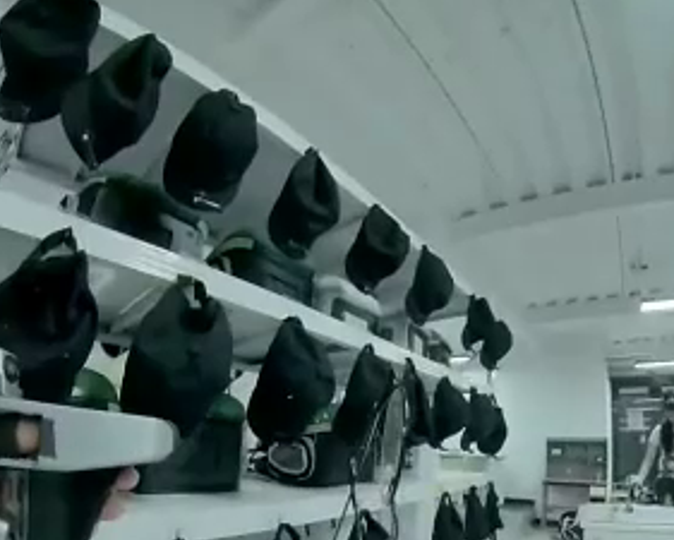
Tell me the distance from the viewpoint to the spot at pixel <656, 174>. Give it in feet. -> Its depth is about 6.3 feet.
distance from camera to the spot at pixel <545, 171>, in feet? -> Roughly 7.2 feet from the viewpoint.
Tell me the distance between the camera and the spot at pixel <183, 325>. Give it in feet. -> Looks like 1.8 feet.
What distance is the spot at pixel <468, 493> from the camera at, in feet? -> The camera is 3.8 feet from the spot at pixel <468, 493>.
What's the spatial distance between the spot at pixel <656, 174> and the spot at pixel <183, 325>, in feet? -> Straight line: 9.0 feet.
